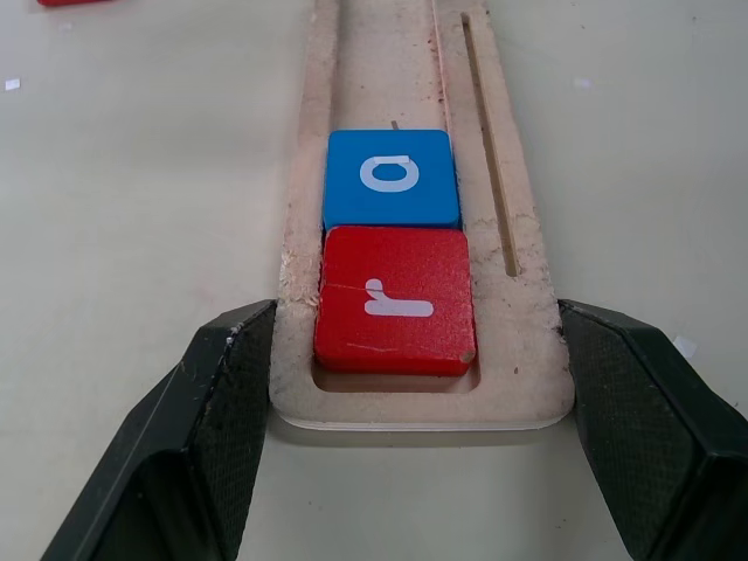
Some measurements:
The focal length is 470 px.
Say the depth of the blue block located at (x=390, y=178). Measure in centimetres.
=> Along the camera's viewing axis, the blue block located at (x=390, y=178) is 10.6 centimetres out.
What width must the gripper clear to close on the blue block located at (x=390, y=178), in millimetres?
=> The real-world width of the blue block located at (x=390, y=178) is close to 30 millimetres.
